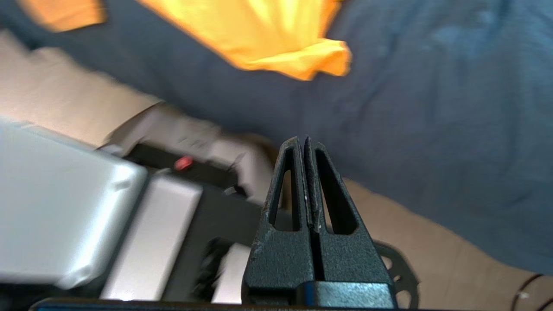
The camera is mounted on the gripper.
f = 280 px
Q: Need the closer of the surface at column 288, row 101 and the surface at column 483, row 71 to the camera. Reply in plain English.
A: The surface at column 483, row 71 is closer to the camera.
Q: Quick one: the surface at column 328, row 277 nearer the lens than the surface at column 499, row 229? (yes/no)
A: yes
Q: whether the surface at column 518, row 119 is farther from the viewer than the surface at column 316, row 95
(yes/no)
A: no
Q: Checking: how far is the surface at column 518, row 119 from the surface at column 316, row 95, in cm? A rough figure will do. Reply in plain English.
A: Estimated: 20 cm.
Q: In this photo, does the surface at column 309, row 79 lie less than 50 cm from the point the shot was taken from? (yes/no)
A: yes
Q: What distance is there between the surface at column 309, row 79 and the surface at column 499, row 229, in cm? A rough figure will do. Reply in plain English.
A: They're about 31 cm apart.
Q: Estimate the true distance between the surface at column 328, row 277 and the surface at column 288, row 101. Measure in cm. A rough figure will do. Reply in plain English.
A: Somewhere around 30 cm.
